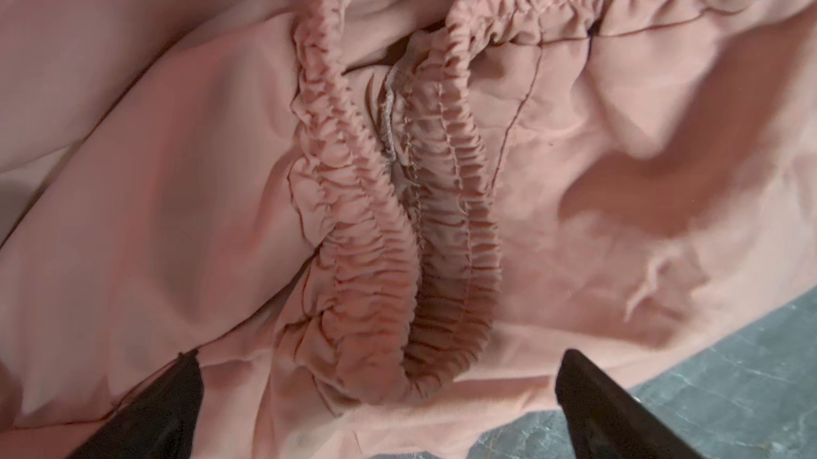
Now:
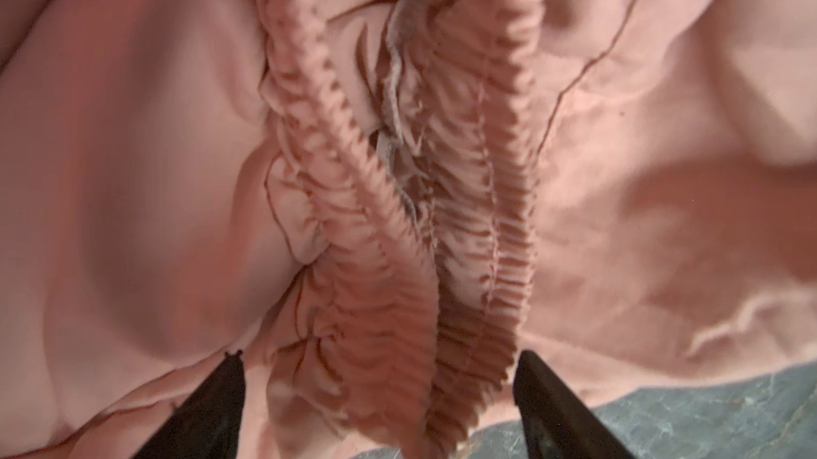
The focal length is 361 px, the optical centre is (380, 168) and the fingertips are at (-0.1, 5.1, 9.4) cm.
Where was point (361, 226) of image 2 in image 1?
[359, 199]
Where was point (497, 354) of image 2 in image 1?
[475, 333]
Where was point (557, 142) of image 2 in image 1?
[508, 166]
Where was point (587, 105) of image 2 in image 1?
[526, 138]
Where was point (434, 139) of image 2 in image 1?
[416, 144]
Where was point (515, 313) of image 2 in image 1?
[490, 295]
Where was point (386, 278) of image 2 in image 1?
[378, 247]
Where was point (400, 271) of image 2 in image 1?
[389, 239]
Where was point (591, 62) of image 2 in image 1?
[522, 103]
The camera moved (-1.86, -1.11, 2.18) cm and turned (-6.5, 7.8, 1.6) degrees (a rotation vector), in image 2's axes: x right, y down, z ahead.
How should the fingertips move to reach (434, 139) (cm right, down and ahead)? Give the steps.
Match in image 1: (416, 144)
Lens distortion: small
With the camera's turn undone = (416, 144) rotated by (6.5, -7.8, -1.6) degrees = (366, 102)
Parallax in x = 366 - 434 = -68 px
Pixels from centre = 366 - 380 = -14 px
Depth = (focal length × move right - pixels from centre × move ahead) / parallax = (361 × (-1.86) - (-14) × 2.18) / (-68) = (-671.46 - (-30.52)) / (-68) = -640.94 / (-68) = 9.4 cm
Right of the camera = (x - centre x) × depth / focal length = (434 - 380) × 9.4 / 361 = 1.4 cm
Down from the camera = (y - centre y) × depth / focal length = (139 - 168) × 9.4 / 361 = -0.8 cm
From the fingertips = (right, down, depth) - fingertips = (1.4, -0.8, 9.4) - (-0.1, 5.1, 9.4) = (1.5, -5.9, 0.0) cm
If I closed now, would that point be between the fingertips? no
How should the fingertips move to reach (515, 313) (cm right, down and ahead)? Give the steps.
Match in image 1: (490, 295)
Lens distortion: small
With the camera's turn undone = (490, 295) rotated by (6.5, -7.8, -1.6) degrees = (438, 245)
Parallax in x = 438 - 515 = -77 px
Pixels from centre = 438 - 380 = 58 px
Depth = (focal length × move right - pixels from centre × move ahead) / parallax = (361 × (-1.86) - 58 × 2.18) / (-77) = (-671.46 - 126.44) / (-77) = -797.9 / (-77) = 10.4 cm
Right of the camera ≈ 3.9 cm
Down from the camera ≈ 3.9 cm
From the fingertips = (right, down, depth) - fingertips = (3.9, 3.9, 10.4) - (-0.1, 5.1, 9.4) = (4.0, -1.2, 1.0) cm
If I closed now, would that point be between the fingertips? maybe
